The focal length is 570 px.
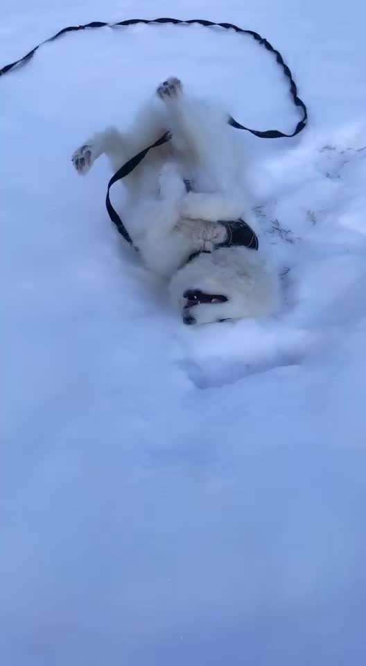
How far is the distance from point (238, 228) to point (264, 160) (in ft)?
2.15

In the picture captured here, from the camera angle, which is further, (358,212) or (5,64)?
(5,64)

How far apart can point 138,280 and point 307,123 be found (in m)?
1.22

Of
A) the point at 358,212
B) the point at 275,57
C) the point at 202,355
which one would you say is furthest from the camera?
the point at 275,57

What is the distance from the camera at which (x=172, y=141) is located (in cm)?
225

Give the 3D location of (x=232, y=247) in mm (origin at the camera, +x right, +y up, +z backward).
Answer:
(180, 311, -2057)

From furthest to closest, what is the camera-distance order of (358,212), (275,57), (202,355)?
(275,57) > (358,212) > (202,355)

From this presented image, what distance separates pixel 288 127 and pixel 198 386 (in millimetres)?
1519

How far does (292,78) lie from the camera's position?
9.61 ft

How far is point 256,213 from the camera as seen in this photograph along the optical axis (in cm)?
238

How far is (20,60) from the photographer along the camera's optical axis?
3051 millimetres

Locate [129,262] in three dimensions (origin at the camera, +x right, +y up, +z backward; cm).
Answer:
(-21, 28, -225)

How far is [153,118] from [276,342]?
1.02 meters

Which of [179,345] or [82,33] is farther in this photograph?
[82,33]

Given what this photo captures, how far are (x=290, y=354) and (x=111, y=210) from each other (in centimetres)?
86

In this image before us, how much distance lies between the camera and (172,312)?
2.08 metres

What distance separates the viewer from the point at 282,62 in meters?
2.96

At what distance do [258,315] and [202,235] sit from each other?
1.17 feet

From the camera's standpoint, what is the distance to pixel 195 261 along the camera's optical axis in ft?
6.64

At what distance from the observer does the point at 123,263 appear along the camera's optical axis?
2234 mm

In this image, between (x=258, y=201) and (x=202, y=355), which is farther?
(x=258, y=201)

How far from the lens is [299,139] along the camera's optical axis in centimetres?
265

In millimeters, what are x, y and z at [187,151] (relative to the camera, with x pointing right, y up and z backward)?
(18, 724, -2260)
